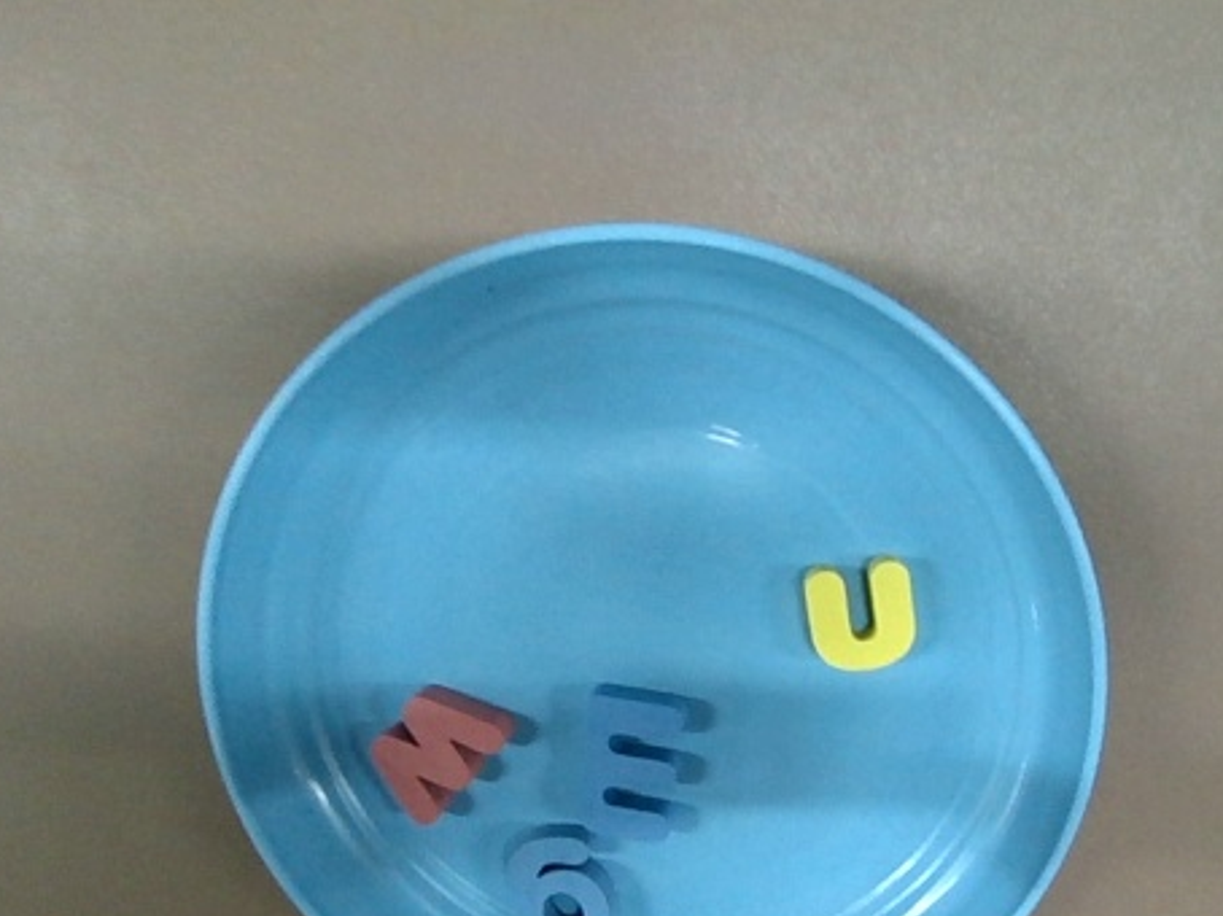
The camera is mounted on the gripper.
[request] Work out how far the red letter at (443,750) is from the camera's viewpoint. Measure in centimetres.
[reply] 24.8 centimetres
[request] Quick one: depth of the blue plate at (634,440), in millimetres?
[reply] 232 millimetres
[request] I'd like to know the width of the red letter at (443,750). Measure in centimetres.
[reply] 2.4 centimetres
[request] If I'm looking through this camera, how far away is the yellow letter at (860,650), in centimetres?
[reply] 23.4 centimetres
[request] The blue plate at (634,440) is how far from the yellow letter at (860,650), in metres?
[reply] 0.069 metres
